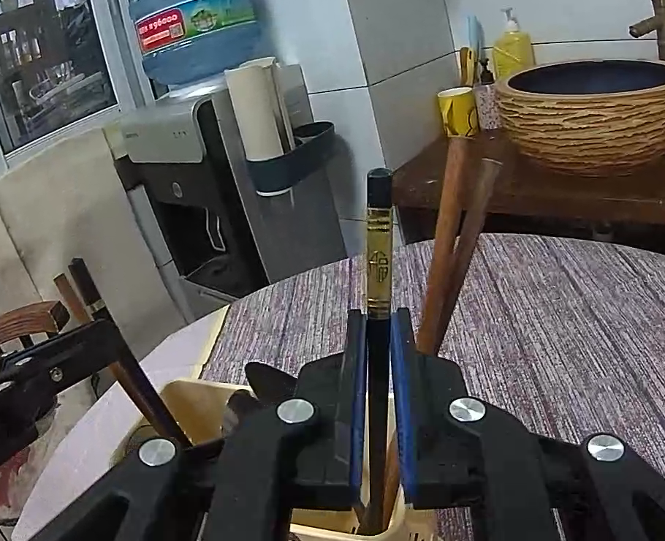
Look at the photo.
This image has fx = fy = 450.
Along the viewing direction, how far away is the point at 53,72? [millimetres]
approx. 832mm
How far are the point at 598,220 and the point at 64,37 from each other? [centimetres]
approx. 117.6cm
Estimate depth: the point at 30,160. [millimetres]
approx. 776mm
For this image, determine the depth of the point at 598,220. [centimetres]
approx. 58.5cm
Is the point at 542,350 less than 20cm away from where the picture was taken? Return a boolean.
false
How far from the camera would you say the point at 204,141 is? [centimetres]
approx. 73.2cm
